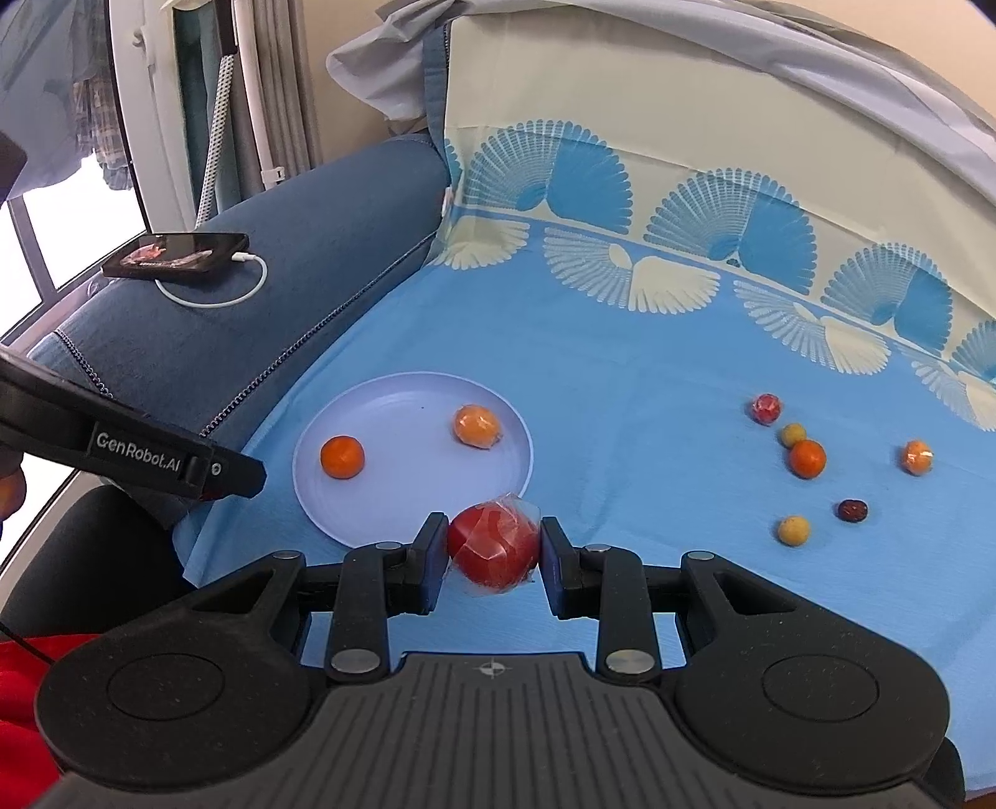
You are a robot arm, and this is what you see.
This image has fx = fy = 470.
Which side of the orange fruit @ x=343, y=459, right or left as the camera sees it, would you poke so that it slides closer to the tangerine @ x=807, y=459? left
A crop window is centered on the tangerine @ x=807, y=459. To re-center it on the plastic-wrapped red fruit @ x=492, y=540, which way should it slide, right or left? left
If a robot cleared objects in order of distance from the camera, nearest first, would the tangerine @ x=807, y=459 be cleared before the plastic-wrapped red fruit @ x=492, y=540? no
